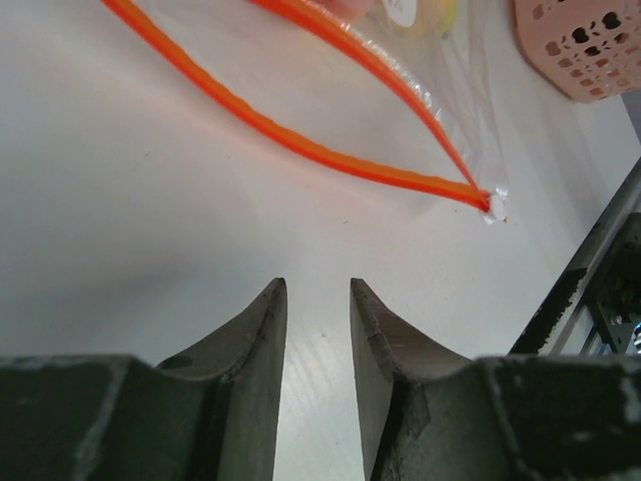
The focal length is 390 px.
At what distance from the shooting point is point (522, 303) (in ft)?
0.978

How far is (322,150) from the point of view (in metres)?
0.198

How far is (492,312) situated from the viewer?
0.897ft

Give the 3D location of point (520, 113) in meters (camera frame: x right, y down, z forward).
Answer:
(0.182, -0.118, 0.357)

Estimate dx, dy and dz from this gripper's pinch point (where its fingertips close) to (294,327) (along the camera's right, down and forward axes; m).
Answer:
(-0.011, 0.021, 0.032)

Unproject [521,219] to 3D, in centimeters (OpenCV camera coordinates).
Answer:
(16.4, -1.8, 32.1)

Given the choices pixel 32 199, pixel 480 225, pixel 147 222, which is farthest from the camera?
pixel 480 225

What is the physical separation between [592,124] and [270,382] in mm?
525

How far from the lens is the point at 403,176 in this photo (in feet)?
0.681

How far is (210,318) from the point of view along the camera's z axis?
0.523ft

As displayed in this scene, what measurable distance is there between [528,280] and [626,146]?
1.177 ft

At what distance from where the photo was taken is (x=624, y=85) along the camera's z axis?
390 millimetres

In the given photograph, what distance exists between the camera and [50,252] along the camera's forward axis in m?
0.132

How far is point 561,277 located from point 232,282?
0.312m

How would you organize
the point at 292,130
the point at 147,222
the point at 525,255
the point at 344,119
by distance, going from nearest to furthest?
the point at 147,222 < the point at 292,130 < the point at 344,119 < the point at 525,255

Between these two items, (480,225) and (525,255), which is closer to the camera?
(480,225)

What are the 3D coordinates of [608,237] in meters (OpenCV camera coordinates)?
(0.305, -0.004, 0.412)

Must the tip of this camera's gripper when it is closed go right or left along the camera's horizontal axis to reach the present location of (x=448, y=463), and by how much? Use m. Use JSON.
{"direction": "right", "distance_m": 0.017}

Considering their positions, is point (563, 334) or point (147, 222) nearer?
point (147, 222)

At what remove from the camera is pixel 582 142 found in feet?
1.417

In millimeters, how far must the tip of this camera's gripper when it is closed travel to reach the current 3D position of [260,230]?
47

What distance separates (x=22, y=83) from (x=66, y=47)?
23 mm

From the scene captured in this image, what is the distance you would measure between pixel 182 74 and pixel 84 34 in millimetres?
38

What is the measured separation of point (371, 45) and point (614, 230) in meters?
0.424

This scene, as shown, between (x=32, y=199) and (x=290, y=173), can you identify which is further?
(x=290, y=173)

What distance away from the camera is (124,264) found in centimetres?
14.5

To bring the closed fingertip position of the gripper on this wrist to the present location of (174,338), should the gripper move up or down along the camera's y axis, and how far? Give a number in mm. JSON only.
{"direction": "down", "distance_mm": 19}
